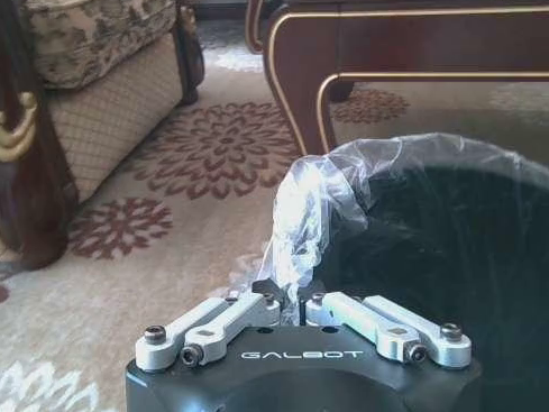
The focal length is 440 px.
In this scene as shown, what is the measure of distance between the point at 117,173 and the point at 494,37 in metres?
0.876

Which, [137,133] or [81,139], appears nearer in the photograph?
[81,139]

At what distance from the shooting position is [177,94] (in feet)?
4.456

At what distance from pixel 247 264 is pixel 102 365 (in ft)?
0.940

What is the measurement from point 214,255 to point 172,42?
75.9 centimetres

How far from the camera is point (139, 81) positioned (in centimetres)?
110.8

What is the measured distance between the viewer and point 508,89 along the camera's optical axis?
1.428m

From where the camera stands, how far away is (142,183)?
1067mm

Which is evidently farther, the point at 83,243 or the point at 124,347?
the point at 83,243

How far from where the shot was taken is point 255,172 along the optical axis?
1078mm

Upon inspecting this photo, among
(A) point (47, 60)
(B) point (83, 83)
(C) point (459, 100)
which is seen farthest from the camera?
(C) point (459, 100)

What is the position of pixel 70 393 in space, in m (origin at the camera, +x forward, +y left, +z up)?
(0.605, 0.280, -0.257)

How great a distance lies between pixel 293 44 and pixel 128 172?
614mm

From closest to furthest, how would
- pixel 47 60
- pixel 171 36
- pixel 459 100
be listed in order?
pixel 47 60 < pixel 171 36 < pixel 459 100

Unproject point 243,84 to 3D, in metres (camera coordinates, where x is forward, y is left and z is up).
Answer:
(1.619, 0.118, 0.449)

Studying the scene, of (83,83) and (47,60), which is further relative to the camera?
(83,83)

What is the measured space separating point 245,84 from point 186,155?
559 millimetres

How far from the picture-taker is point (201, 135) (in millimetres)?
1274

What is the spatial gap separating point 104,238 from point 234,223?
0.263m

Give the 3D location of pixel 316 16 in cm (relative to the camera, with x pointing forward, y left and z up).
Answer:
(64.5, -6.1, 28.2)

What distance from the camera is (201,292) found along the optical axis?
752mm

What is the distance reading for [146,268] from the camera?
0.810 metres

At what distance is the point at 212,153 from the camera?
1.176m
